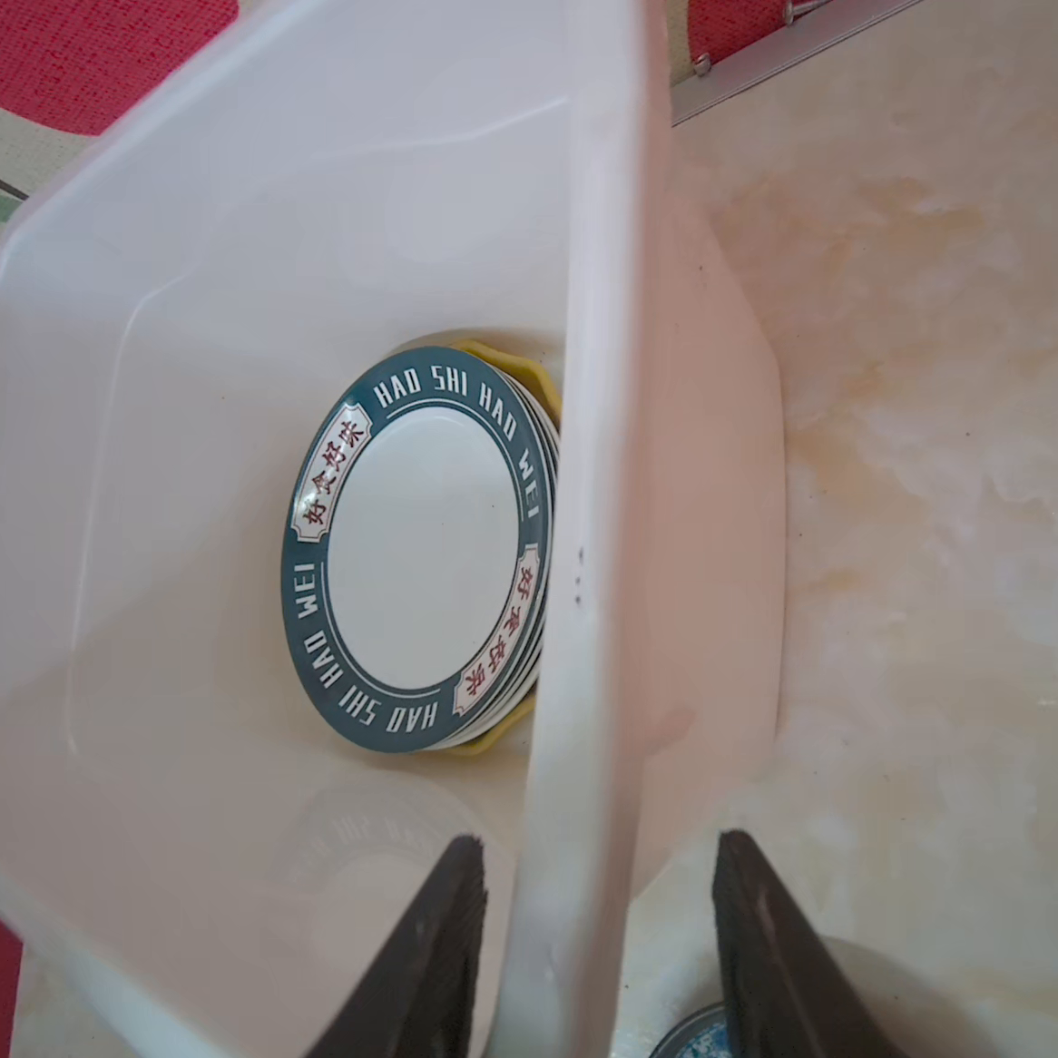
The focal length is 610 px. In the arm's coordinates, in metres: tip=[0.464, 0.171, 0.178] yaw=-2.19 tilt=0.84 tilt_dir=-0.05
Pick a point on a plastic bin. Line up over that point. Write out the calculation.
Plastic bin: at (378, 183)
Spot straight below the gripper: (592, 877)
Gap right in the image: about -0.108 m
Gap up in the image: about 0.187 m
Image right, in the arm's axes = (cos(yaw), sin(yaw)) = (cos(-2.19), sin(-2.19)) = (-0.580, -0.814)
Image up, in the arm's axes = (-sin(yaw), cos(yaw)) = (0.814, -0.580)
Move = gap right * image right + gap up * image up = -0.108 * (-0.580, -0.814) + 0.187 * (0.814, -0.580) = (0.215, -0.021) m
New position = tip + move = (0.464, 0.171) + (0.215, -0.021) = (0.679, 0.150) m
Length of the move = sqrt(0.215^2 + (-0.021)^2) = 0.216 m
Already lined up (within 0.02 m)? 0.216 >= 0.02, so no
